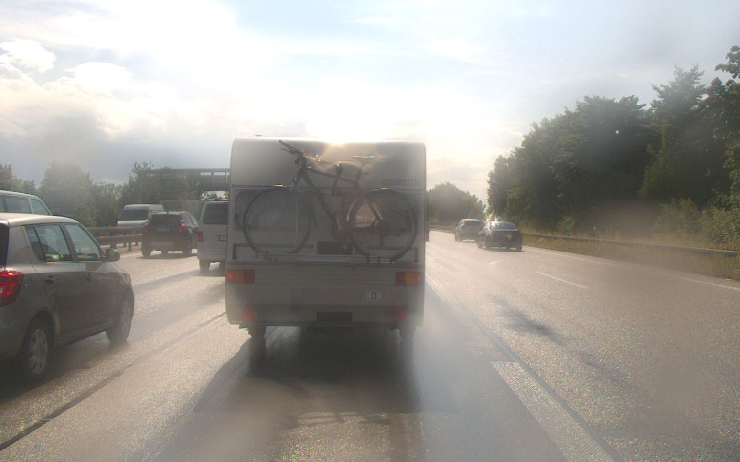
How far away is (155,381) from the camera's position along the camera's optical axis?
24.2 feet

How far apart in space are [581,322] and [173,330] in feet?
19.6

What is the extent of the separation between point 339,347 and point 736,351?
15.5 feet

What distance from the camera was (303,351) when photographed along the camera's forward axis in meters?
8.46

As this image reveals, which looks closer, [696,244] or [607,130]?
[696,244]

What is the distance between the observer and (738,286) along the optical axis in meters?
18.8

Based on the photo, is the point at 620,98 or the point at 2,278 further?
the point at 620,98

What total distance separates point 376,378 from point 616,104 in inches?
1631

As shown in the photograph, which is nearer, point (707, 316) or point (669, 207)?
point (707, 316)

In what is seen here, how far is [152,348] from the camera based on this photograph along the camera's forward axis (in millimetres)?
9058

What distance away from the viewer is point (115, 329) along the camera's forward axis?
9113 mm

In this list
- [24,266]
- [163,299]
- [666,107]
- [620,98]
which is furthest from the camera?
[620,98]

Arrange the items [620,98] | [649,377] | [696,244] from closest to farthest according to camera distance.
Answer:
[649,377] < [696,244] < [620,98]

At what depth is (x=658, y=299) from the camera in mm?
15405

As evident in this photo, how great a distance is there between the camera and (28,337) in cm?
682

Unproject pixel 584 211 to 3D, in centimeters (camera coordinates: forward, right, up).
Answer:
(5145, 1450, 127)

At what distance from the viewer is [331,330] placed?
8.53 metres

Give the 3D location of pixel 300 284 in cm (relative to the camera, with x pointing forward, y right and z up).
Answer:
(805, -72, -53)

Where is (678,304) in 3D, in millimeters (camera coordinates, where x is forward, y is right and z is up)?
(14375, 5829, -1331)

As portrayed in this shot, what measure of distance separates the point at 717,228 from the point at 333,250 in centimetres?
2535

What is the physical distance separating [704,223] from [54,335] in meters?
29.5

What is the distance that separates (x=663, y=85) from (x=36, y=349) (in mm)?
42114

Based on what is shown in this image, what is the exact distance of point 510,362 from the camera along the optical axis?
27.1ft
